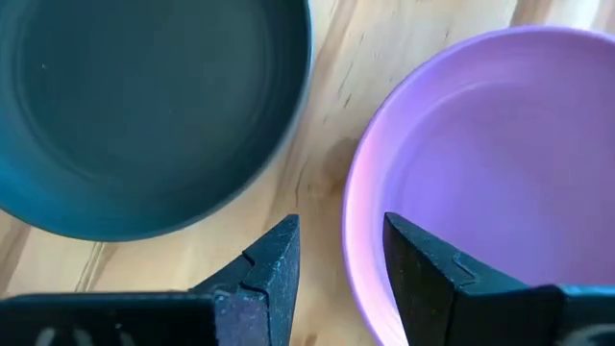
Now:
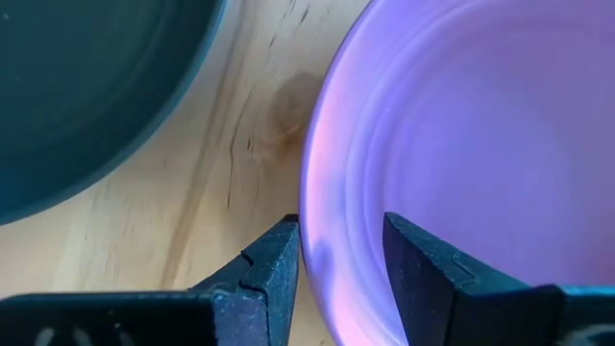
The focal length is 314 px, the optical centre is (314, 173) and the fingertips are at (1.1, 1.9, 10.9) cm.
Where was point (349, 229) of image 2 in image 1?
[376, 251]
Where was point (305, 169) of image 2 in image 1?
[345, 201]
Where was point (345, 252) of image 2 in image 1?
[375, 270]
